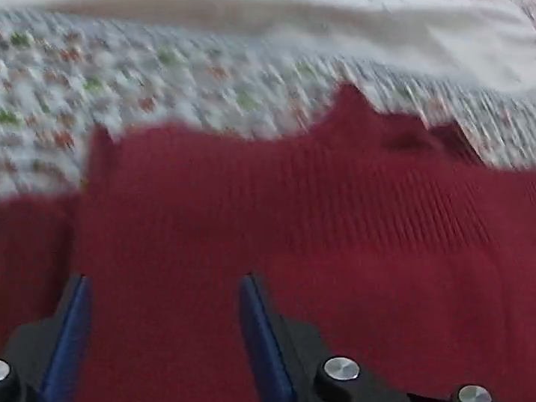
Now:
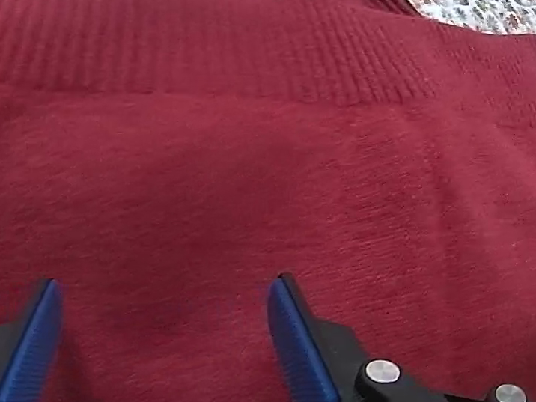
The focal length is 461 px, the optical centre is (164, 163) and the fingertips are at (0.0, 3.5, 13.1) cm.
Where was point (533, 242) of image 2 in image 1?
out of view
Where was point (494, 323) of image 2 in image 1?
[521, 397]
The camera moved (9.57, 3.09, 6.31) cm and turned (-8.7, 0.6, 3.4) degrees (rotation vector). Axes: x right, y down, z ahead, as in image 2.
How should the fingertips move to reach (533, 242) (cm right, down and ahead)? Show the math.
Match in image 1: out of view, so can't triangulate
Depth by eye: about 16.7 cm
Right of the camera: about 17.8 cm
Down from the camera: about 3.8 cm
From the fingertips = (right, down, depth) - fingertips = (17.8, 3.8, 16.7) - (0.0, 3.5, 13.1) = (17.8, 0.3, 3.6) cm
Is that point where the fingertips would close? no
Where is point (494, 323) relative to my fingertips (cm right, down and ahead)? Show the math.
Match in image 1: (521, 397)
Lens distortion: too large to triangulate
Depth by eye: about 14.2 cm
Right of the camera: about 13.2 cm
Down from the camera: about 6.4 cm
From the fingertips = (right, down, depth) - fingertips = (13.2, 6.4, 14.2) - (0.0, 3.5, 13.1) = (13.2, 2.9, 1.1) cm
Is that point where the fingertips would close? no
